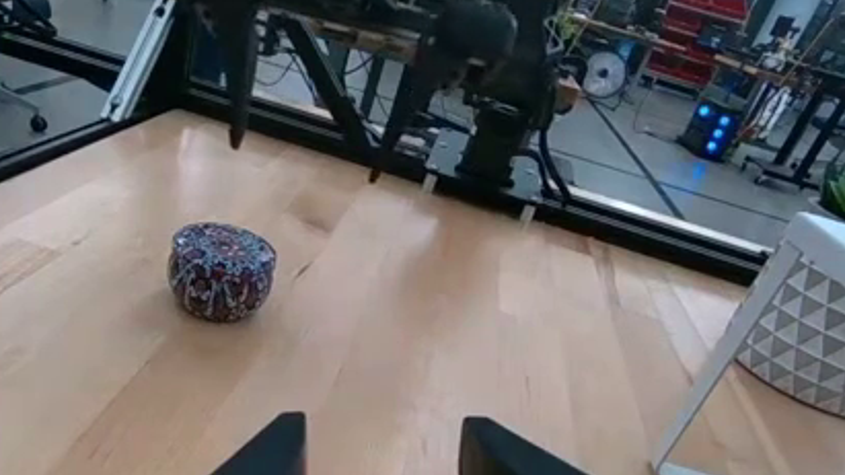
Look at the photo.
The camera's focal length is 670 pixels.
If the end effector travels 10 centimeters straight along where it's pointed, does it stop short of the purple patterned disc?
Yep.

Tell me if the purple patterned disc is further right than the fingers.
Nope.

